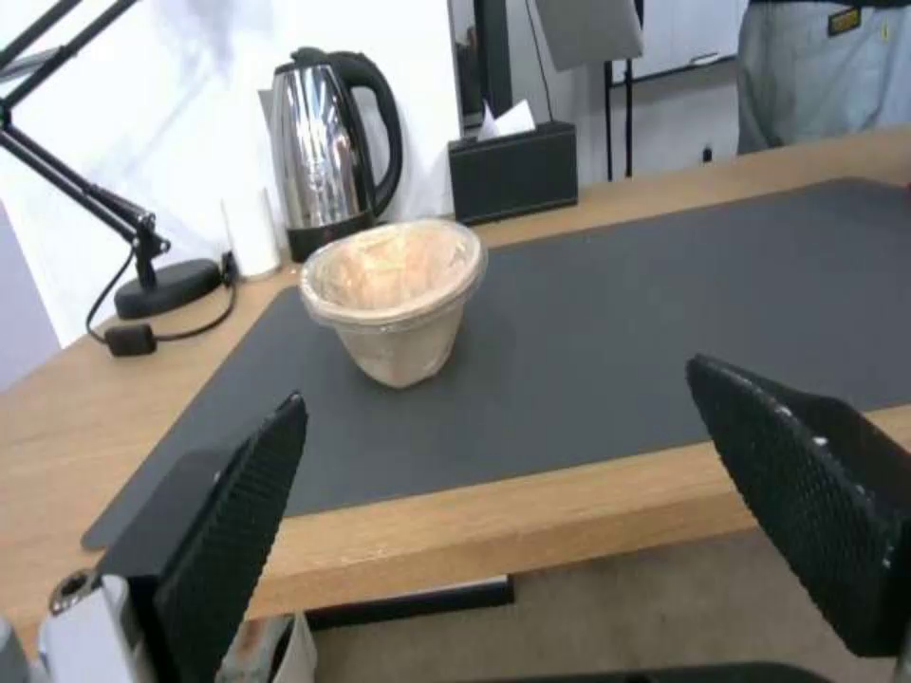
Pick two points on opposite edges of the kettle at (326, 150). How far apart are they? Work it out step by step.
Physical span ≈ 20.2 cm
Edge pixels: (272, 159), (402, 139)
Span in the image = √((402 − 272)² + (159 − 139)²) = 132 px
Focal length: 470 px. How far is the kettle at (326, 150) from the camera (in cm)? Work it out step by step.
Distance = focal length × physical span ÷ span in the image = 470 × 20.2 ÷ 132 = 71.9 cm
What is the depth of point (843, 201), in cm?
52.1
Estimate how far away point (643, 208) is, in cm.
64.7
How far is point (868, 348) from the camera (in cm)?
28.5
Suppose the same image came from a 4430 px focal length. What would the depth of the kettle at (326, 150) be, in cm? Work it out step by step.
Distance = focal length × physical span ÷ span in the image = 4430 × 20.2 ÷ 132 = 677.9 cm
